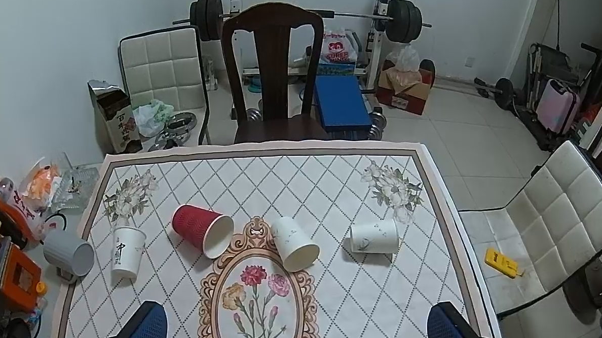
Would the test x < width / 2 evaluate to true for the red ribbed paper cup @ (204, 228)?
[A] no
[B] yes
[B] yes
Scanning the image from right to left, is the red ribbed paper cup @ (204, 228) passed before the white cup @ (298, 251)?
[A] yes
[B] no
[B] no
